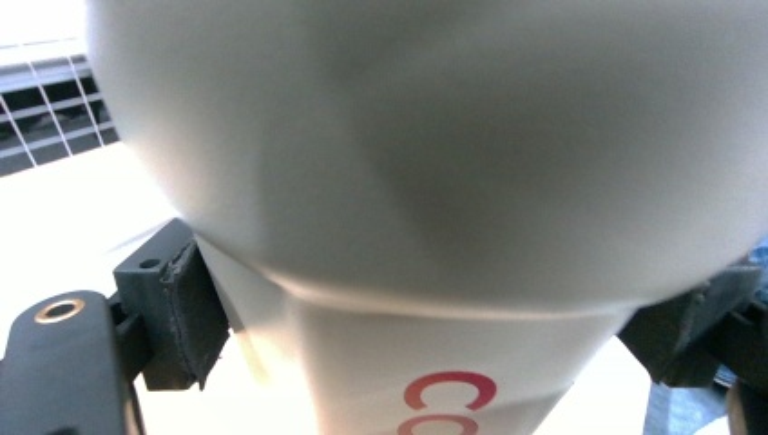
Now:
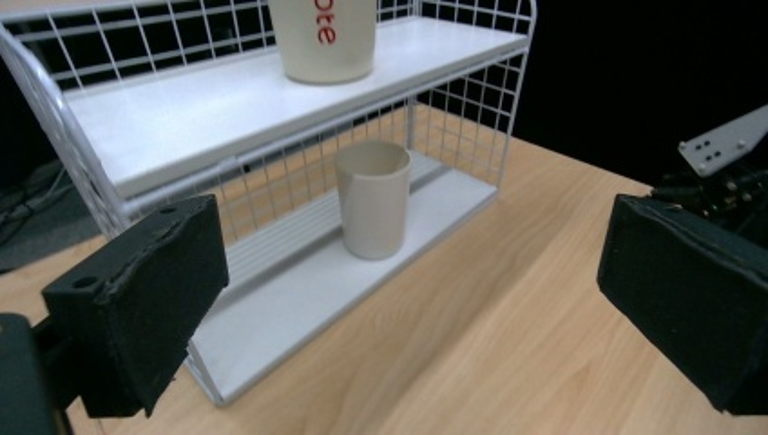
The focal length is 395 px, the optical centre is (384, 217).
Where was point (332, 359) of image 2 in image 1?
hidden
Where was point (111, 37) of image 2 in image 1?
out of view
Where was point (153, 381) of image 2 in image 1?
on the gripper
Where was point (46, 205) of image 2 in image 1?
out of view
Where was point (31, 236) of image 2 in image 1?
out of view
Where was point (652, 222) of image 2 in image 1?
on the gripper
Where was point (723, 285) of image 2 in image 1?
on the gripper
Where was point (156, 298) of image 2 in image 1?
on the gripper
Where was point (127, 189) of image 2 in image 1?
out of view
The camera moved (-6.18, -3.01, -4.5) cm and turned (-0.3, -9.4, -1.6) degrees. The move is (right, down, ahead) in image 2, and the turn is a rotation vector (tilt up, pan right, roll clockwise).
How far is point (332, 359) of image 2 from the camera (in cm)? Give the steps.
Match in image 1: hidden, so can't triangulate
Depth by eye: about 33.3 cm
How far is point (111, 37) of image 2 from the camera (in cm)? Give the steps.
Match in image 1: out of view, so can't triangulate
Depth by eye: about 173.5 cm
